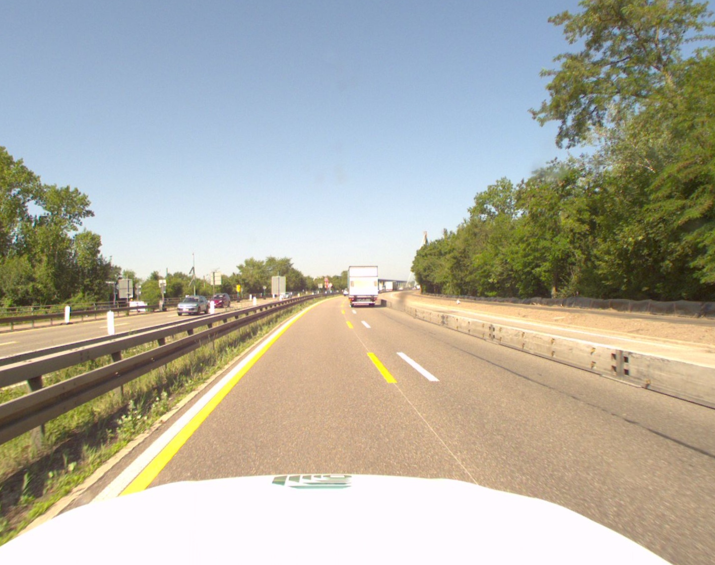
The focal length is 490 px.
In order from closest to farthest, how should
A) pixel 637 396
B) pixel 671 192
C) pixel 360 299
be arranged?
pixel 637 396
pixel 671 192
pixel 360 299

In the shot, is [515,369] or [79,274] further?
[79,274]

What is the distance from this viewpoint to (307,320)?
2420 cm

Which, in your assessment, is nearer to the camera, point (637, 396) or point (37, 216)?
point (637, 396)

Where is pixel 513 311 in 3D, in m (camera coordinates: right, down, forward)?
(7.89, 1.53, 26.37)

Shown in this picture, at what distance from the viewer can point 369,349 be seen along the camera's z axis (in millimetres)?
12424

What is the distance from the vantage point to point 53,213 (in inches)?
1881

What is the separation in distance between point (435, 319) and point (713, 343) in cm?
1031

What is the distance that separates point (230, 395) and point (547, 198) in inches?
1228

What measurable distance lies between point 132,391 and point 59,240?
46.7 meters

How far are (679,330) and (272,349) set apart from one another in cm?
1143

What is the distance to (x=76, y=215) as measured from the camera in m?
49.1

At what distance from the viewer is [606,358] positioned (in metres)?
8.79

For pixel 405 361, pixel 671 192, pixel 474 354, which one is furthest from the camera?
pixel 671 192

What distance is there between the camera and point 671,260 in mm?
21435

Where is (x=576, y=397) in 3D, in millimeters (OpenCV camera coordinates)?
(2907, 1552, 6972)

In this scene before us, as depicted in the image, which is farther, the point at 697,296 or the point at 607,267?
the point at 607,267

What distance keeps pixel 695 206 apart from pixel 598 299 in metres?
7.81

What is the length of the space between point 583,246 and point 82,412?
3619 cm

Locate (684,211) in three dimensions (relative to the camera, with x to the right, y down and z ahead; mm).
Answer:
(12990, -2777, 21334)

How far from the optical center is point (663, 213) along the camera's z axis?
2238cm

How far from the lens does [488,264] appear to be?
44.9 metres

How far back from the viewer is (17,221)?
46054 mm
